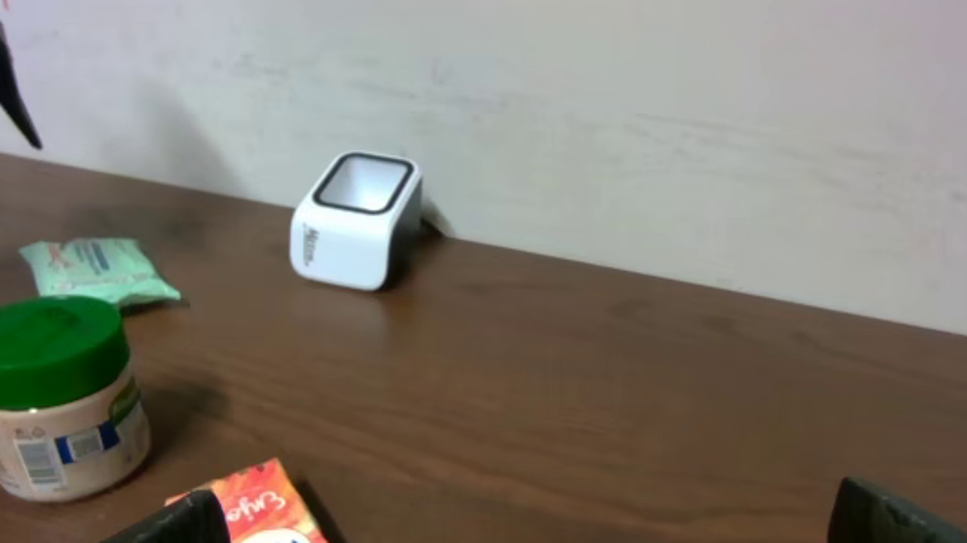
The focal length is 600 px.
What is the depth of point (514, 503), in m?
0.32
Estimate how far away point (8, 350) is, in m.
0.25
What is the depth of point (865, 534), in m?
0.09
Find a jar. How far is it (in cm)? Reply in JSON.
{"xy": [48, 392], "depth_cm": 25.4}
